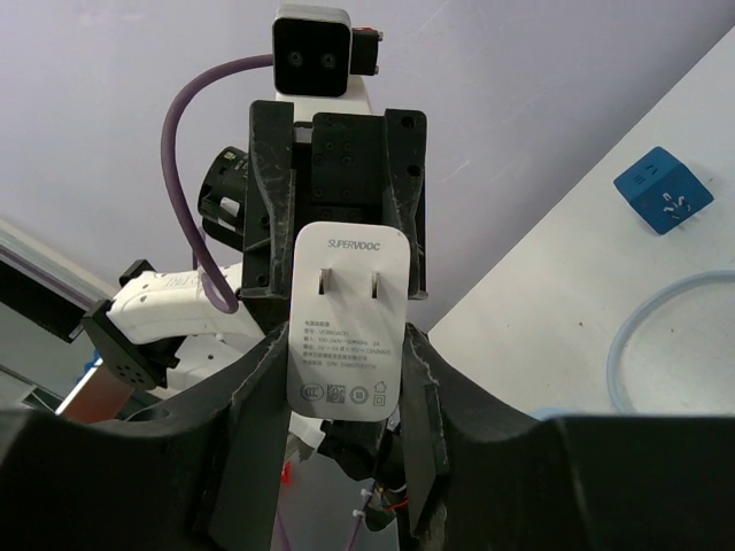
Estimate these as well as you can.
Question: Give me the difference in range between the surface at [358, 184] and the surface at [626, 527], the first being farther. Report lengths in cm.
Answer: 20.9

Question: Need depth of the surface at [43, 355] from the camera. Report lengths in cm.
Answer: 246.3

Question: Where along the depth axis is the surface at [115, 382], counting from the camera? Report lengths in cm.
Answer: 63.4

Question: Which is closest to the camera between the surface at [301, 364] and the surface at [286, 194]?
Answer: surface at [301, 364]

